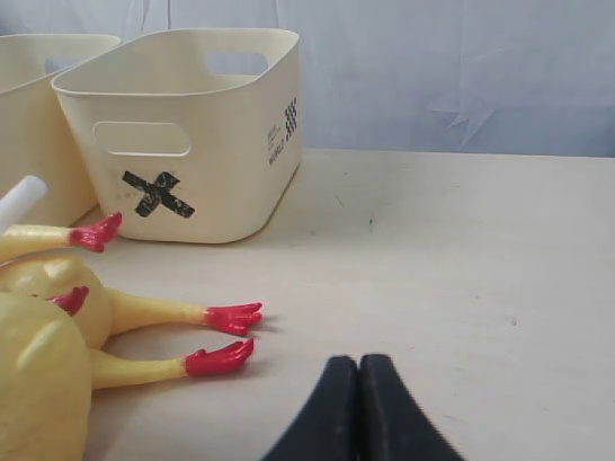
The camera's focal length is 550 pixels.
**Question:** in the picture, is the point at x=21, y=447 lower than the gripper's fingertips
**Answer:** Yes.

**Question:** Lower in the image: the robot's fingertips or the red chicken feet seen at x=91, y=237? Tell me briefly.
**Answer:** In the image, the robot's fingertips appear lower than the red chicken feet seen at x=91, y=237.

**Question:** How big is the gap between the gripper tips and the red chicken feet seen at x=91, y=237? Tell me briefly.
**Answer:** roughly 10.4 inches

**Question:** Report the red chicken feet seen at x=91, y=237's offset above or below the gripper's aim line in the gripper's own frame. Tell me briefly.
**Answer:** Shift 1.5 inches down.

